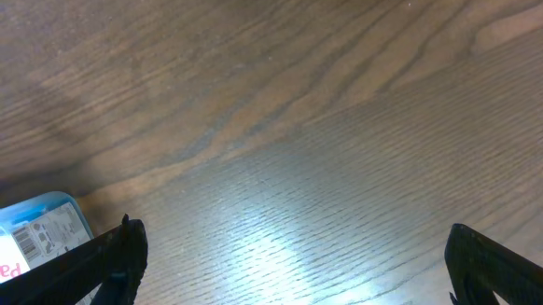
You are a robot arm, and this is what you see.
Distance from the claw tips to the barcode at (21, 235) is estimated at 8.7 inches.
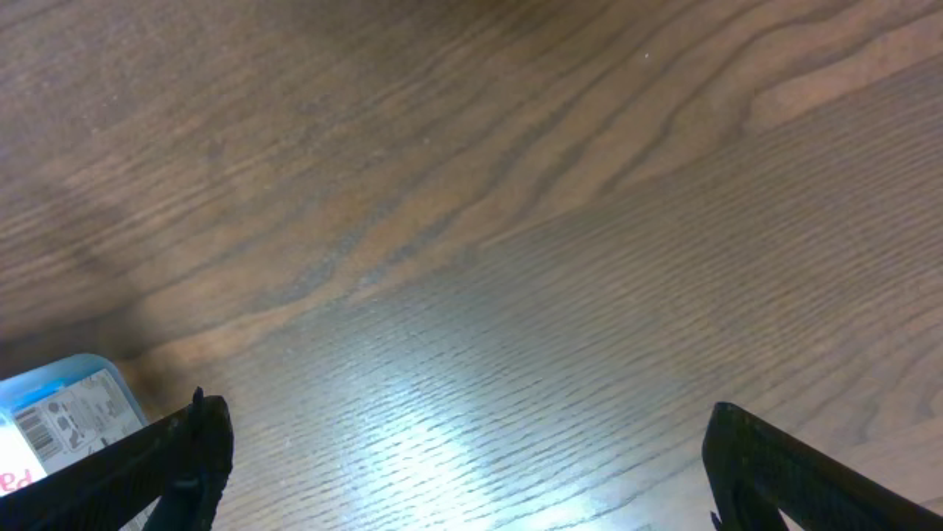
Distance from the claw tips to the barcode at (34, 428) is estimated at 8.7 inches.
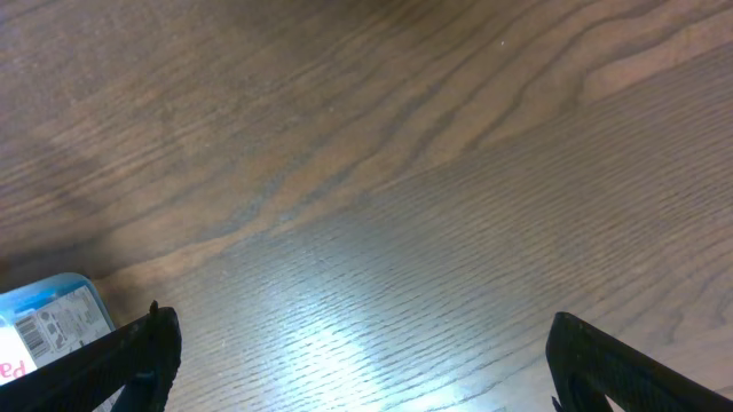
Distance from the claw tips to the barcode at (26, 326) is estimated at 8.7 inches.
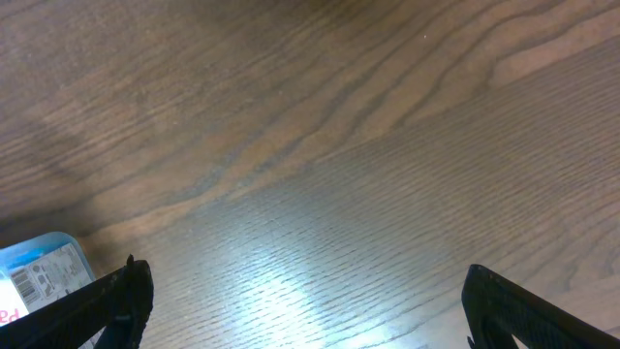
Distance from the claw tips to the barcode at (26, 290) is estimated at 8.7 inches.
